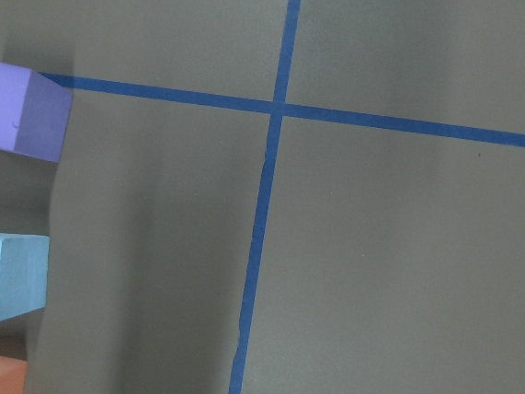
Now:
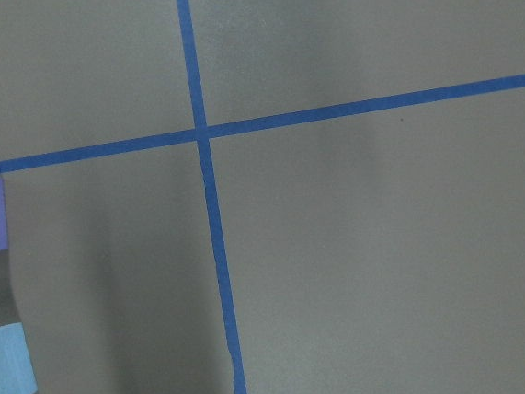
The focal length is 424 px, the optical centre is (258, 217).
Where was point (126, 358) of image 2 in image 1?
[138, 302]
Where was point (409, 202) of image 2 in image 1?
[460, 238]
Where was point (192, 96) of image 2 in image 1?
[279, 69]
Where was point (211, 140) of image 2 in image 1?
[284, 117]
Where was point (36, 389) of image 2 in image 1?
[44, 305]
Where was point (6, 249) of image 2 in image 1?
[57, 163]
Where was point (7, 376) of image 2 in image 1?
[23, 284]
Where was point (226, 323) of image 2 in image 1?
[244, 299]
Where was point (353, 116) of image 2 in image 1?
[431, 136]
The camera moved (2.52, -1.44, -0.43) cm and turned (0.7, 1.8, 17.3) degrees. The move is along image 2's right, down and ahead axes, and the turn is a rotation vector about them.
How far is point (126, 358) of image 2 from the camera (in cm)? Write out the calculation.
Match in image 1: (138, 302)
Lens distortion: small
Without the rotation = (138, 302) rotated by (-0.7, -1.8, -17.3) degrees = (155, 342)
Shift in x = 155 - 126 = 29 px
Pixels from centre = 155 - 258 = -103 px
Depth = (focal length × move right - pixels from centre × move ahead) / shift = (424 × 2.52 - (-103) × (-0.43)) / 29 = (1068.48 - 44.29) / 29 = 1024.19 / 29 = 35.3 cm
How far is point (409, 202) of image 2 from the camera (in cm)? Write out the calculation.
Match in image 1: (460, 238)
Lens distortion: small
Without the rotation = (460, 238) rotated by (-0.7, -1.8, -17.3) degrees = (442, 185)
Shift in x = 442 - 409 = 33 px
Pixels from centre = 442 - 258 = 184 px
Depth = (focal length × move right - pixels from centre × move ahead) / shift = (424 × 2.52 - 184 × (-0.43)) / 33 = (1068.48 - (-79.12)) / 33 = 1147.6 / 33 = 34.8 cm
